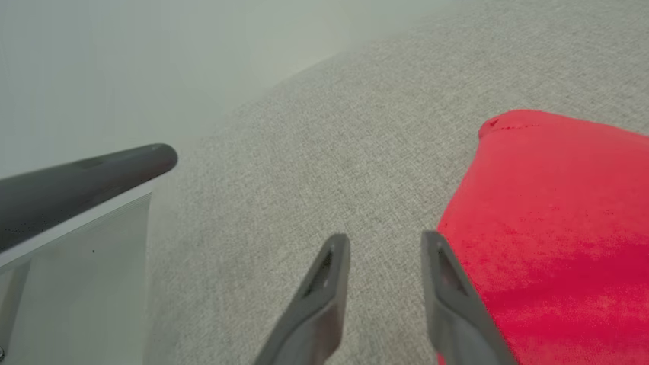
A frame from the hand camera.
Query: The surface at 316,170 or the surface at 229,82: which one is nearer the camera?
Result: the surface at 316,170
Query: Need depth of the surface at 537,23 from the camera. In cm, please. Round it.
Result: about 26 cm
Query: Estimate the true distance between the surface at 537,23 and the surface at 625,171. In cm, please. Round it.
Result: about 19 cm
Query: Please determine whether the surface at 203,276 is closer to the camera than the surface at 625,171. (yes/no)
Result: no
Query: Which has the larger depth value, the surface at 146,43 or the surface at 1,235?
Result: the surface at 146,43
Query: How far do you reckon the surface at 203,276 is from the surface at 316,170 in cm? Round it.
Result: about 8 cm
Query: Using depth, how far is the surface at 229,82 from the surface at 146,43 in cm? Round it.
Result: about 15 cm
